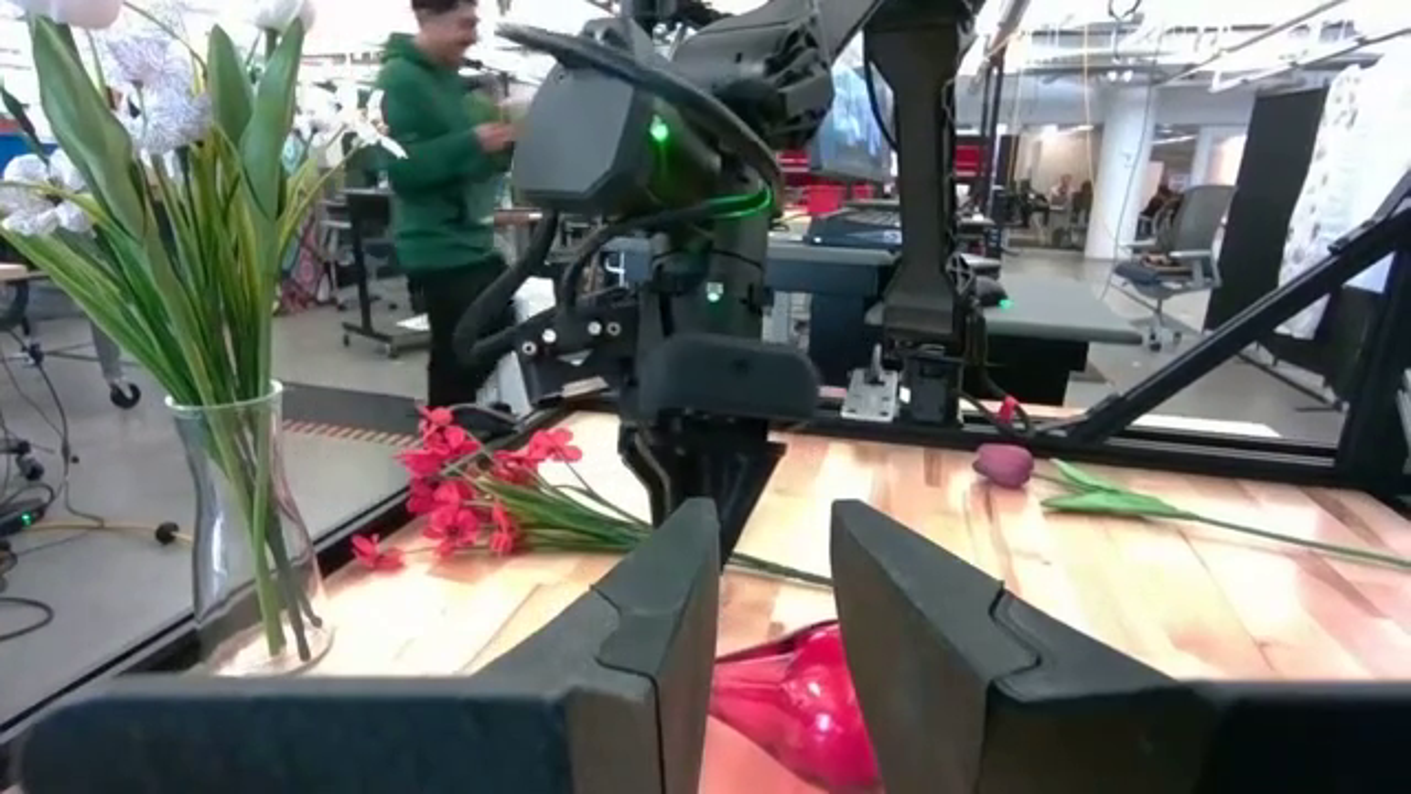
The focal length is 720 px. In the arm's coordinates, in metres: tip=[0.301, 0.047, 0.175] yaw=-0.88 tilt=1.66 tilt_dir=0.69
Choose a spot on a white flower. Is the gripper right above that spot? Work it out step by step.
White flower: at (36, 212)
Where the gripper would land: below the picture
Offset right in the picture ≈ -0.247 m
Offset up in the picture ≈ 0.151 m
Picture right, in the arm's axes = (cos(yaw), sin(yaw)) = (cos(-0.88), sin(-0.88)) = (0.637, -0.771)
Picture up, in the arm's axes = (-sin(yaw), cos(yaw)) = (0.771, 0.637)
Move = offset right · picture right + offset up · picture up = -0.247 · (0.637, -0.771) + 0.151 · (0.771, 0.637) = (-0.041, 0.287) m
Target = tip + move = (0.301, 0.047) + (-0.041, 0.287) = (0.260, 0.334) m
Distance to move = √((-0.041)² + 0.287²) = 0.290 m
Lined up (within 0.02 m)? 0.290 ≥ 0.02, so no
